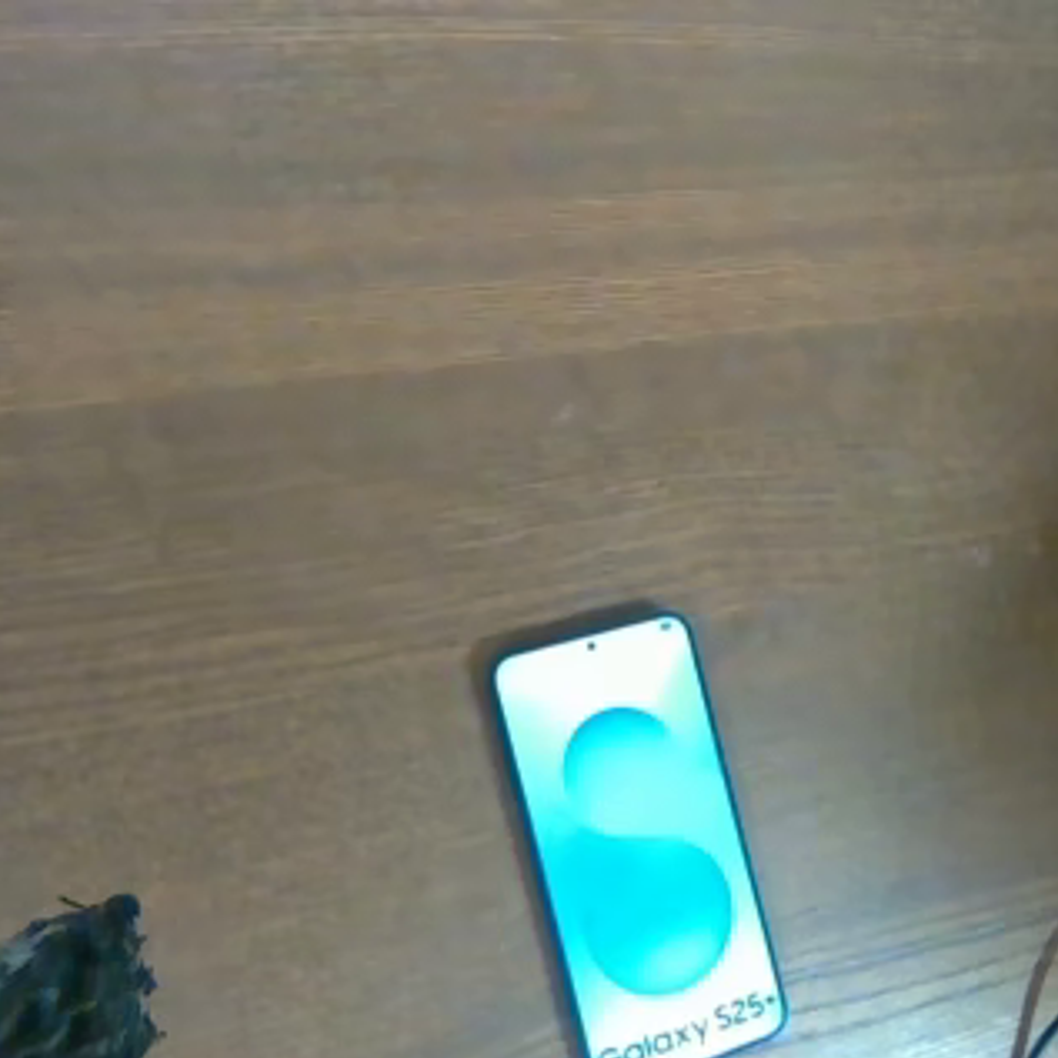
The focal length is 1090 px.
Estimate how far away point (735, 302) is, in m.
0.429
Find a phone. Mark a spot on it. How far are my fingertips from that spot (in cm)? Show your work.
Where the fingertips would meet: at (647, 987), depth ≈ 9.5 cm
Phone: at (609, 729), depth ≈ 38.4 cm
Ahead = object depth − fingertip depth = 38.4 − 9.5 = 28.9 cm
Right of the fingertips ≈ -1.7 cm
Down from the fingertips ≈ 1.1 cm
Total distance = √(ahead² + right² + down²) = √(28.9² + (-1.7)² + 1.1²) = 29.0 cm
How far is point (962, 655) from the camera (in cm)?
44.5
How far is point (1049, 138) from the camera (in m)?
0.490
